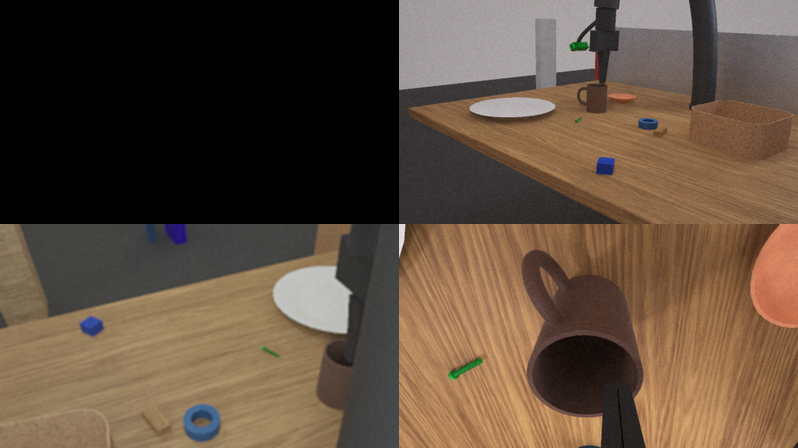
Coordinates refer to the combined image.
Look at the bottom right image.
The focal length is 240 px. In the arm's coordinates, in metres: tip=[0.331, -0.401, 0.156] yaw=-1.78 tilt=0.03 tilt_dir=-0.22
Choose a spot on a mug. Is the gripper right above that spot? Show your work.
Mug: pixel (579, 358)
Spot straight below the gripper: (610, 318)
Gap right in the image ~ -0.027 m
Gap up in the image ~ -0.024 m
Image right, in the arm's axes = (cos(yaw), sin(yaw)) = (cos(-1.78), sin(-1.78)) = (-0.208, -0.978)
Image up, in the arm's axes = (-sin(yaw), cos(yaw)) = (0.978, -0.208)
Move = gap right * image right + gap up * image up = -0.027 * (-0.208, -0.978) + (-0.024) * (0.978, -0.208) = (-0.018, 0.031) m
New position = tip + move = (0.331, -0.401) + (-0.018, 0.031) = (0.313, -0.370) m
Length of the move = sqrt((-0.018)**2 + 0.031**2) = 0.036 m
Lined up (within 0.02 m)? 0.036 >= 0.02, so no
